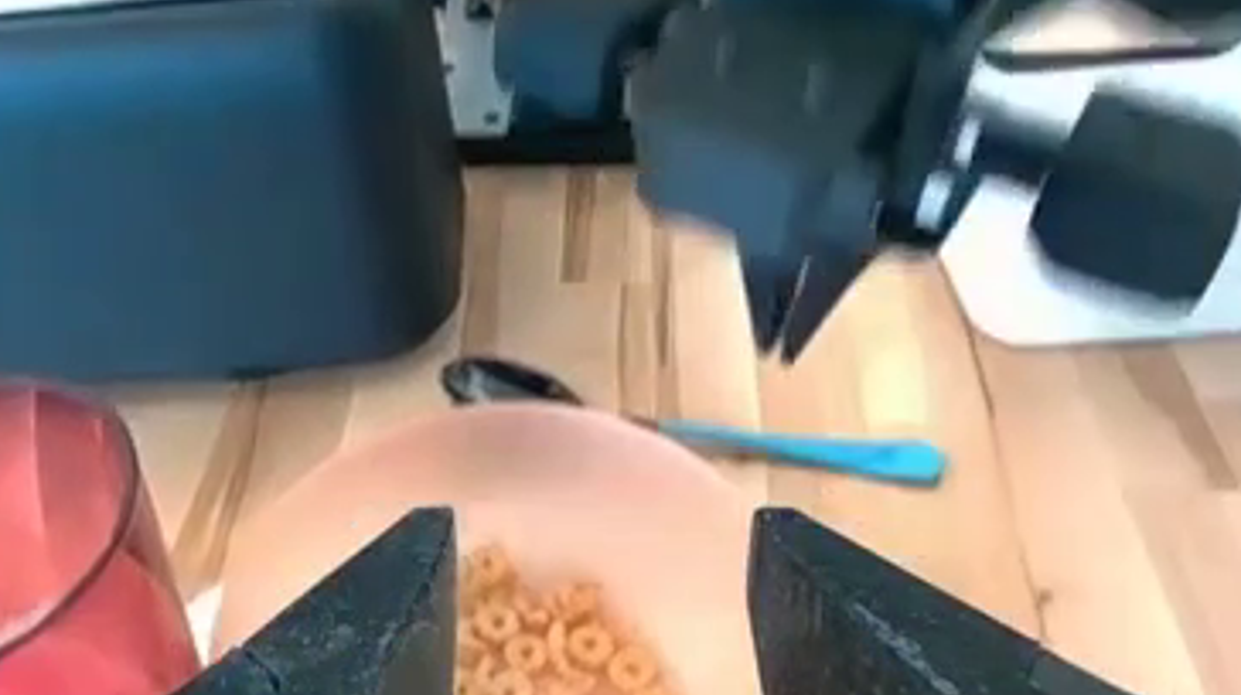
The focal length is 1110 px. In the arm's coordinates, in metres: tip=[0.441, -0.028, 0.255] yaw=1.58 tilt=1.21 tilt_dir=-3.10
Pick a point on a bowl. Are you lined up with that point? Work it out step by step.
Bowl: pixel (547, 659)
Spot straight below the gripper: below the picture
Error right in the picture ≈ -0.012 m
Error up in the picture ≈ 0.149 m
Picture right, in the arm's axes = (cos(yaw), sin(yaw)) = (cos(1.58), sin(1.58)) = (-0.009, 1.000)
Picture up, in the arm's axes = (-sin(yaw), cos(yaw)) = (-1.000, -0.009)
Move = error right · picture right + error up · picture up = -0.012 · (-0.009, 1.000) + 0.149 · (-1.000, -0.009) = (-0.149, -0.013) m
Target = tip + move = (0.441, -0.028) + (-0.149, -0.013) = (0.292, -0.041) m
Length of the move = √((-0.149)² + (-0.013)²) = 0.150 m
Lined up (within 0.02 m)? 0.150 ≥ 0.02, so no
